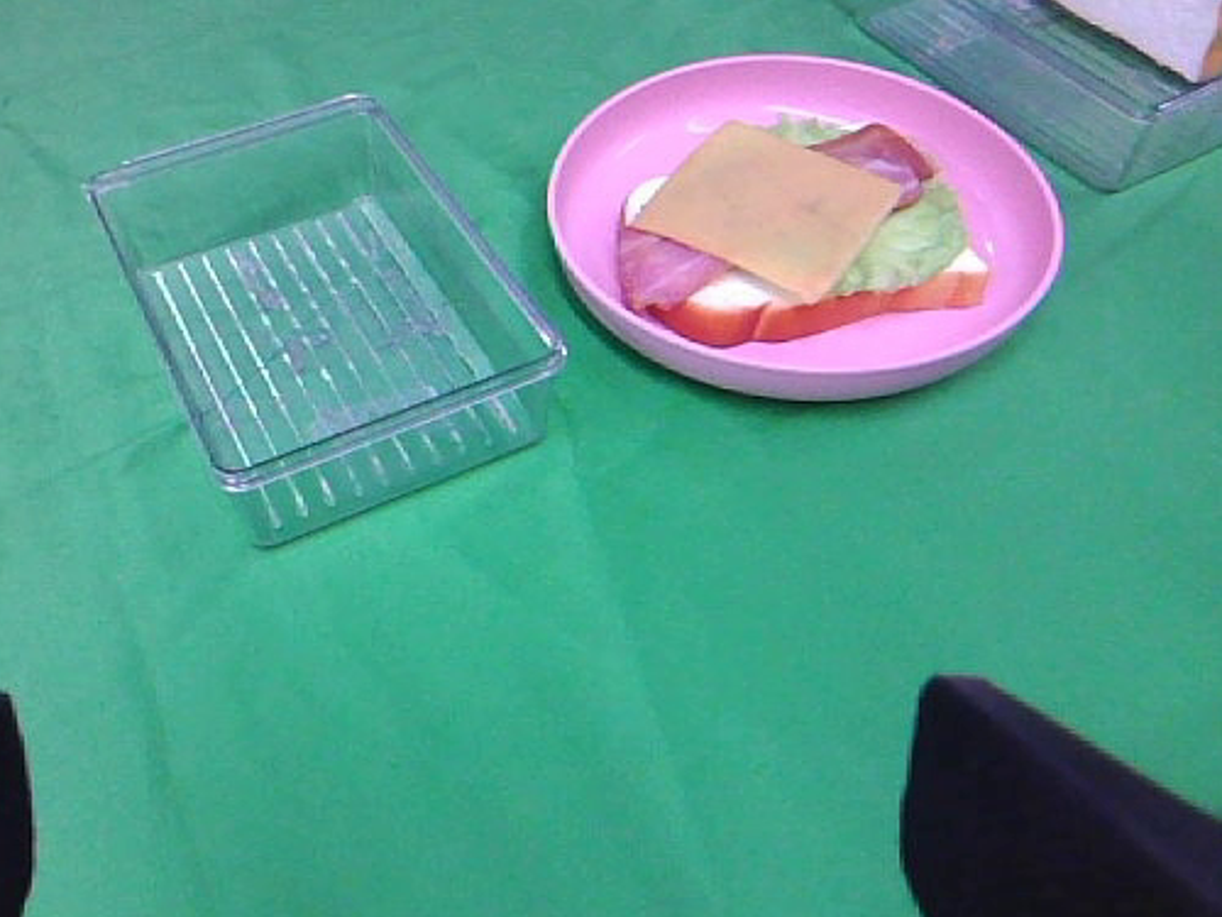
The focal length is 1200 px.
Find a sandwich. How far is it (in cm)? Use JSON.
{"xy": [797, 226], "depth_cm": 50.0}
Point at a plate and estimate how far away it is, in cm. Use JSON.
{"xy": [641, 133], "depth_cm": 56.9}
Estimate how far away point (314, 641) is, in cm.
41.4
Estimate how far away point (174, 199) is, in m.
0.530
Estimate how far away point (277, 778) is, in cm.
38.2
